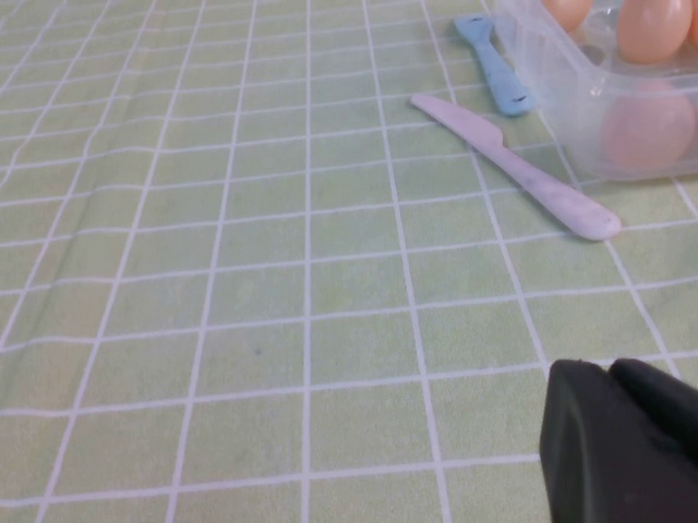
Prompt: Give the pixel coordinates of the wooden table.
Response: This image doesn't seem to have a wooden table in it.

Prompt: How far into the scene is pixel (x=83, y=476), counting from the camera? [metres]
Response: Depth: 0.264 m.

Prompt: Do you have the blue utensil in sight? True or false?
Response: True.

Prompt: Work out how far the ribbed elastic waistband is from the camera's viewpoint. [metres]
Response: I don't see any ribbed elastic waistband in this image.

